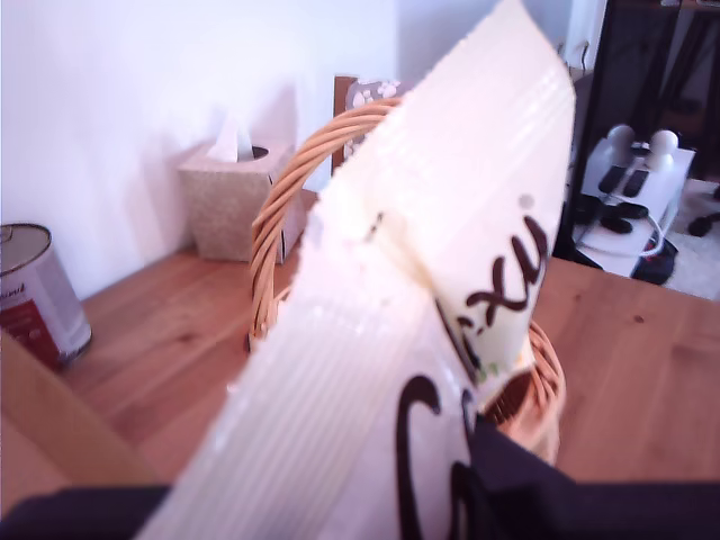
Please tell me the depth of the tissue box near x=231, y=197 as seen from the camera. Give it in millimetres. A rough figure will do. Answer: 590 millimeters.
The surface at x=389, y=212 — depth? Give it in millimetres. A rough figure will do. Answer: 87 millimeters.
What's the distance to the surface at x=351, y=389 from the camera position? Give it in millimetres. A rough figure will do. Answer: 71 millimeters.
